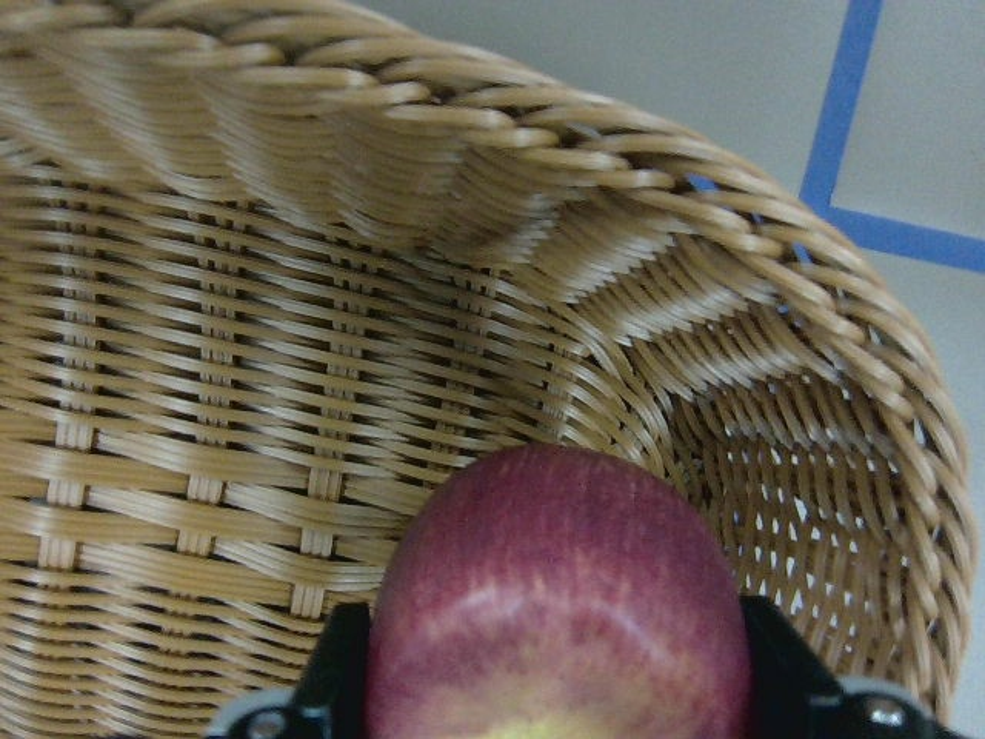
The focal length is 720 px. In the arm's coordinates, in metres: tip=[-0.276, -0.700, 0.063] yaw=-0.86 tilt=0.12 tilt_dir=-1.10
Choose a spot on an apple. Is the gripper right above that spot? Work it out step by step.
Apple: pixel (559, 599)
Where the gripper would land: (514, 540)
Error right in the image ≈ -0.006 m (measured in the arm's xy plane; from this camera angle, the point appears right of the landing spot)
Error up in the image ≈ 0.026 m (measured in the arm's xy plane; from this camera angle, the point appears below the landing spot)
Image right, in the arm's axes = (cos(yaw), sin(yaw)) = (cos(-0.86), sin(-0.86)) = (0.652, -0.758)
Image up, in the arm's axes = (-sin(yaw), cos(yaw)) = (0.758, 0.652)
Move = error right * image right + error up * image up = -0.006 * (0.652, -0.758) + 0.026 * (0.758, 0.652) = (0.016, 0.021) m
Goal = tip + move = (-0.276, -0.700) + (0.016, 0.021) = (-0.260, -0.679) m
Distance to move = sqrt(0.016^2 + 0.021^2) = 0.026 m
Lined up (within 0.02 m)? 0.026 >= 0.02, so no
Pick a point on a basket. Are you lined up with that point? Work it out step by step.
Basket: pixel (330, 254)
Where the gripper would land: (514, 540)
Error right in the image ≈ -0.049 m
Error up in the image ≈ 0.084 m
Image right, in the arm's axes = (cos(yaw), sin(yaw)) = (cos(-0.86), sin(-0.86)) = (0.652, -0.758)
Image up, in the arm's axes = (-sin(yaw), cos(yaw)) = (0.758, 0.652)
Move = error right * image right + error up * image up = -0.049 * (0.652, -0.758) + 0.084 * (0.758, 0.652) = (0.032, 0.092) m
Goal = tip + move = (-0.276, -0.700) + (0.032, 0.092) = (-0.244, -0.608) m
Distance to move = sqrt(0.032^2 + 0.092^2) = 0.097 m
Lined up (within 0.02 m)? 0.097 >= 0.02, so no
